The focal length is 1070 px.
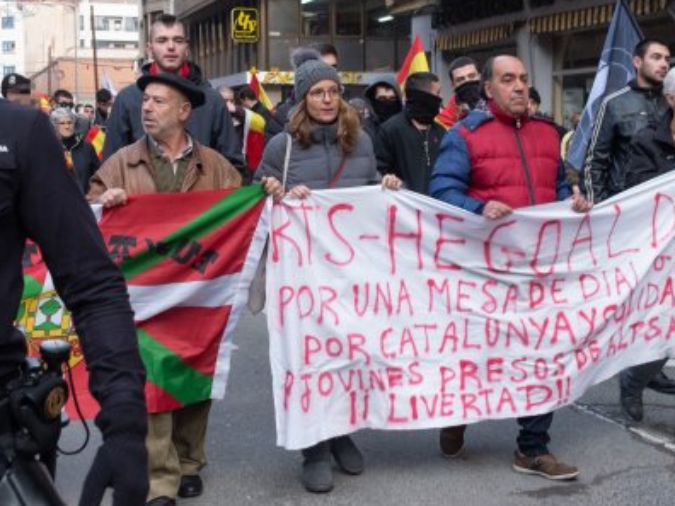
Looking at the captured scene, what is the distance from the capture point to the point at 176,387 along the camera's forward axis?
4772 mm

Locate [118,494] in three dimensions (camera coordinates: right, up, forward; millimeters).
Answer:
(-411, -455, 2024)

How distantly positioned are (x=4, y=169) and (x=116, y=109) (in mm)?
3561

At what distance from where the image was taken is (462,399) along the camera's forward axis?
5.14 metres

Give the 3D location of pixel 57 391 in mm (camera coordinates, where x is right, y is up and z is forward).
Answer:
(-582, -287, 2239)

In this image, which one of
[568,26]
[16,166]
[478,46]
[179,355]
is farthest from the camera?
[478,46]

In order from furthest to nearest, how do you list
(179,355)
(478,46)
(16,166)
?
1. (478,46)
2. (179,355)
3. (16,166)

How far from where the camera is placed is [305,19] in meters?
34.9

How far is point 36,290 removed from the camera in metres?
4.75

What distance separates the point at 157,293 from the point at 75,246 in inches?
103

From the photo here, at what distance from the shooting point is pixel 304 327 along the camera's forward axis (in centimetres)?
502

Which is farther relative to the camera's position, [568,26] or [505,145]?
[568,26]

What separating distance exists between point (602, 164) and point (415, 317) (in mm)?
2005

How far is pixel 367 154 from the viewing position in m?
5.43

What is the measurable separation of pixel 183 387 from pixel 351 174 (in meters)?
1.36

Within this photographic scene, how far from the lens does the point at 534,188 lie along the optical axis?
203 inches

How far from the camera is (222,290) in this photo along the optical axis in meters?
5.05

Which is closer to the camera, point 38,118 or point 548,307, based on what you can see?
point 38,118

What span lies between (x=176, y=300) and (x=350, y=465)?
116 centimetres

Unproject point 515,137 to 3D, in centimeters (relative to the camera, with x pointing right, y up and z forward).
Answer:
(85, 55, 509)

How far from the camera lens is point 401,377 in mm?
5103

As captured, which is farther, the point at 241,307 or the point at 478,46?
the point at 478,46

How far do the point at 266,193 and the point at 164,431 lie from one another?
1198mm
